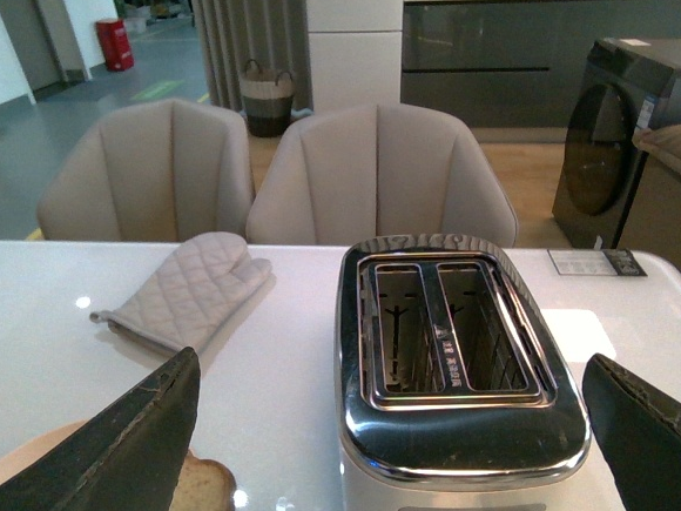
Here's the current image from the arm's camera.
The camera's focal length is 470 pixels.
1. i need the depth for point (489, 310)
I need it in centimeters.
Roughly 38.8 cm.
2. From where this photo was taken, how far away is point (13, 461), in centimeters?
Roughly 43.9 cm from the viewpoint.
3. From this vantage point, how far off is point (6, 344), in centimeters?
About 61.4 cm.
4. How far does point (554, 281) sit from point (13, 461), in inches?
Around 27.6 in.
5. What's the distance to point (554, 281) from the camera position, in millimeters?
700 mm from the camera.
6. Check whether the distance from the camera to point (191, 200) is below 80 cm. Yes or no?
no
